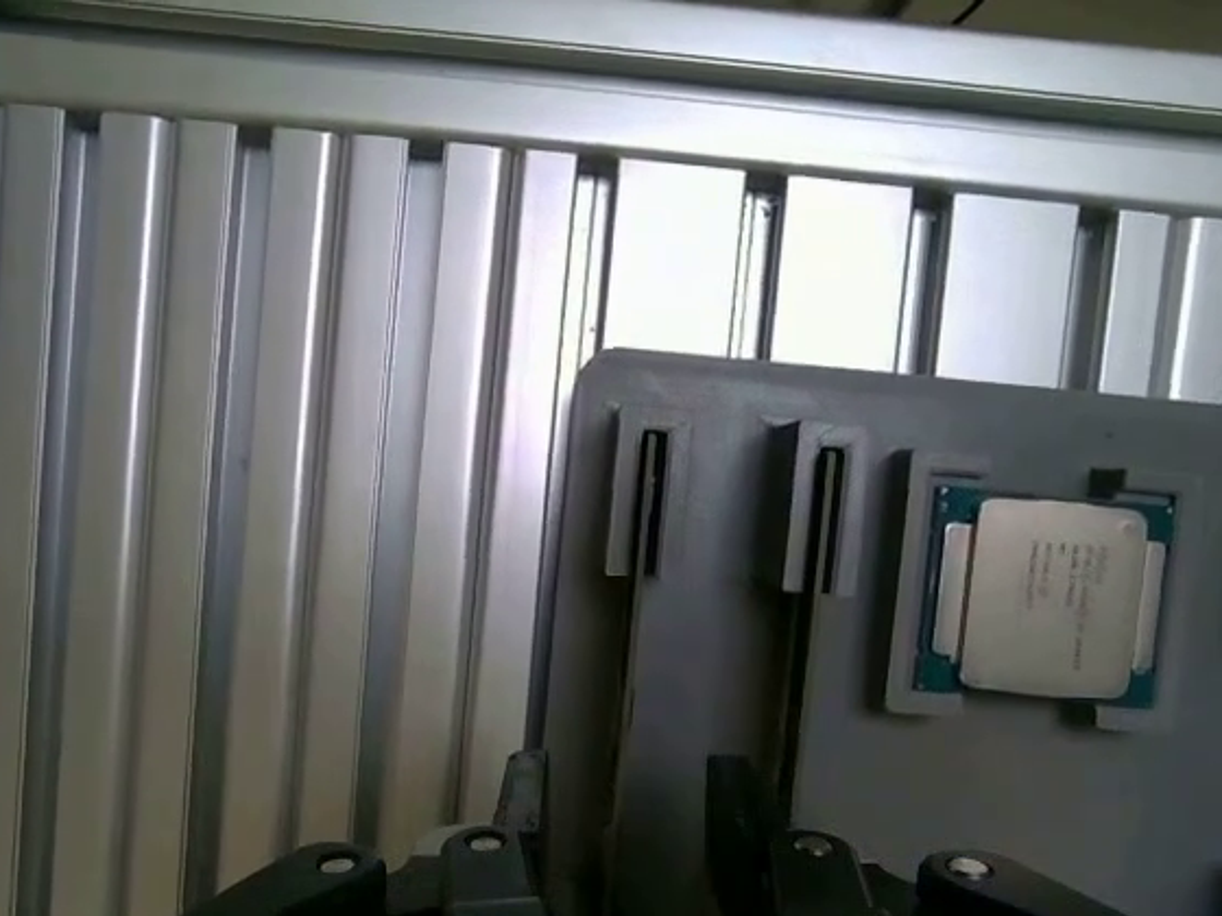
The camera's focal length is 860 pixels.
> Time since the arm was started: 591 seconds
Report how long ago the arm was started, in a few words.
591 seconds
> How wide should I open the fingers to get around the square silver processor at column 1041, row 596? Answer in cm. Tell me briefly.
Best guess: 3.8 centimetres.
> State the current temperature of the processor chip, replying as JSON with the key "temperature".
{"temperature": "can't tell from the photo"}
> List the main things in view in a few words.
processor chip, grey slotted plate, grooved metal surface, black gripper
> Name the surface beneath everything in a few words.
grooved silver metal table
